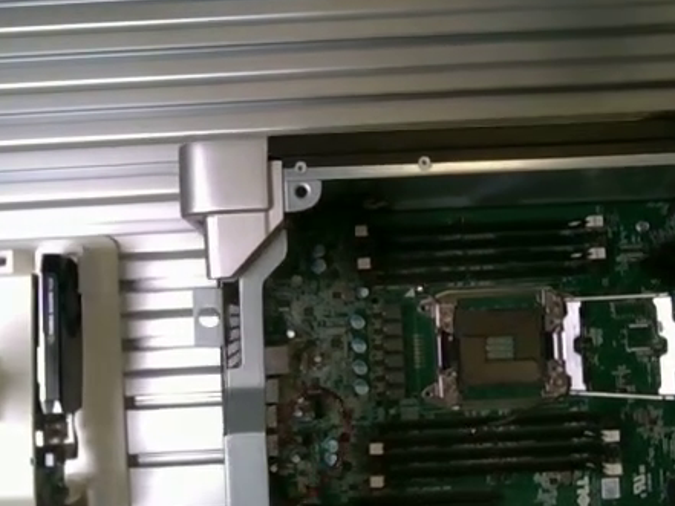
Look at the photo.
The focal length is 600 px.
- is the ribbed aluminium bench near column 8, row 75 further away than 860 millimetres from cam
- no
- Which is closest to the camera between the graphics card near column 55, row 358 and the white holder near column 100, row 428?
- the graphics card
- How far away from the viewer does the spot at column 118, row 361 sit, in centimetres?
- 39.2 centimetres
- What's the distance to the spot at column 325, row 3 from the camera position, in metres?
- 0.433 metres
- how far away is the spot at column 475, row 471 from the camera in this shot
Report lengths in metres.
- 0.389 metres
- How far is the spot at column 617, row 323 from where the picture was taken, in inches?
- 16.1 inches
